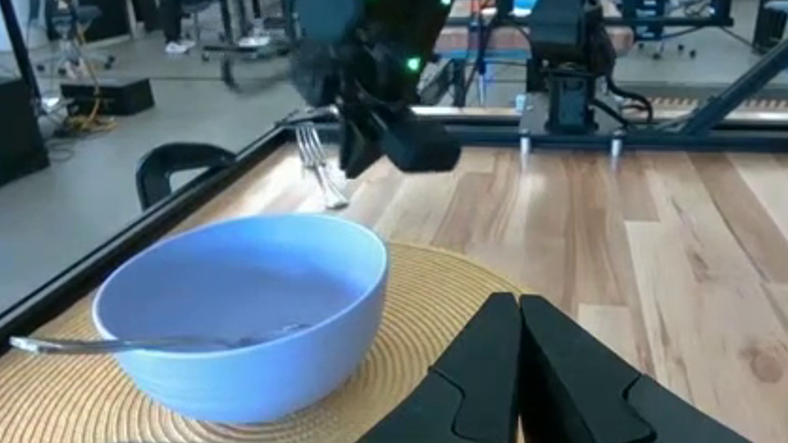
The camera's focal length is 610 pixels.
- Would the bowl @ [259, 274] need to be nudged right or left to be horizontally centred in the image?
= right
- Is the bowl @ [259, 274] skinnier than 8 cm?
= No.
